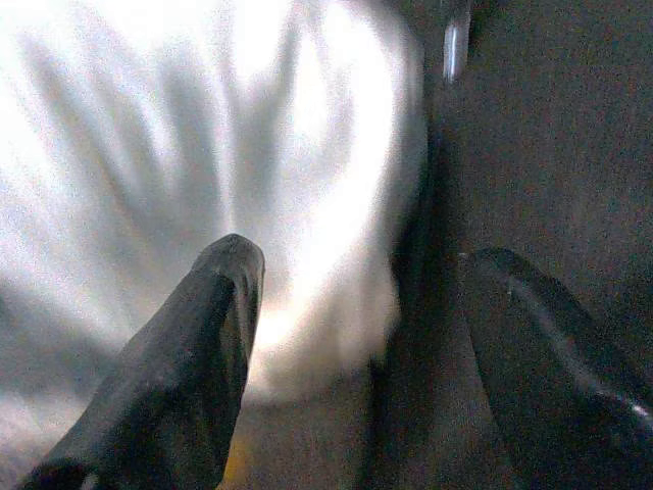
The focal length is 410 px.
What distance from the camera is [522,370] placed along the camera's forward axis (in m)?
0.072

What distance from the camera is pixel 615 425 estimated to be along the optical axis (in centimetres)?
5.6

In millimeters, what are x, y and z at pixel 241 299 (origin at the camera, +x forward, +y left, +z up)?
(77, 16, -11)

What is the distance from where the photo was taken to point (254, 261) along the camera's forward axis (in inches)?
3.66

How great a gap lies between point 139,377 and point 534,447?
6.4 cm

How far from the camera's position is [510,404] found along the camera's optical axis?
77 millimetres

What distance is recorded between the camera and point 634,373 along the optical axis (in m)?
0.059

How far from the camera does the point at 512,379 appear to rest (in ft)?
0.248

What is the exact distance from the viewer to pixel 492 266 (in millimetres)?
88

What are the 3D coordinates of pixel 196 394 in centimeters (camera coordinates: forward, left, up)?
(5.9, 1.9, -2.2)

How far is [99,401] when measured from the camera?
5.6 centimetres

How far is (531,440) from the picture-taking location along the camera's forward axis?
70 millimetres

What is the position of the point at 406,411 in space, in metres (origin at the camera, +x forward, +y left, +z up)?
(0.211, -0.041, -0.087)

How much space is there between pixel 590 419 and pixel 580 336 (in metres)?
0.012
